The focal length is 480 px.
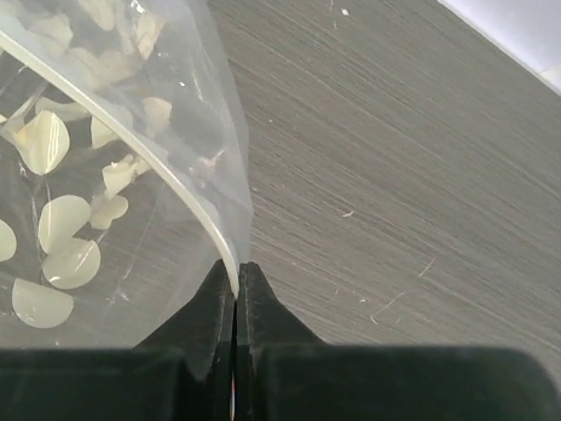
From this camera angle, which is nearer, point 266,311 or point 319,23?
point 266,311

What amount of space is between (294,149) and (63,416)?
37.6cm

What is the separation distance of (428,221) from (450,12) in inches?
10.57

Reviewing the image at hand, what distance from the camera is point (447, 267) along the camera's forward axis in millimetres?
450

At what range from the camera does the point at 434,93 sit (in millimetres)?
508

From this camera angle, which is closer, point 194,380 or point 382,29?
point 194,380

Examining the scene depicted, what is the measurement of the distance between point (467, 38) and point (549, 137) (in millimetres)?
157

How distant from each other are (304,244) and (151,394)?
345 mm

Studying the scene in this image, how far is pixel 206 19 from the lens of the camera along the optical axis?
390 mm

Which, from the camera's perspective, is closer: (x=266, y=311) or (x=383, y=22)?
(x=266, y=311)

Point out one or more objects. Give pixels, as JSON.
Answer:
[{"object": "bag", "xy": [44, 136]}]

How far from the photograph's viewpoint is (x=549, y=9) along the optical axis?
0.57m

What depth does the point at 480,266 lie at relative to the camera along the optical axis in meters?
0.47

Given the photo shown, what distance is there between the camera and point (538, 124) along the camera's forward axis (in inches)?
23.15

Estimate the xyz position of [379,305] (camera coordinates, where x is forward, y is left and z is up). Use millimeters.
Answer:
(400, -81, -79)

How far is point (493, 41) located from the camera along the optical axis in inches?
23.33

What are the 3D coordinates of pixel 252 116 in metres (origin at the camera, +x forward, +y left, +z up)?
(0.388, 0.024, 0.076)

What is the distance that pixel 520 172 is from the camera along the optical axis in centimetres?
54.5
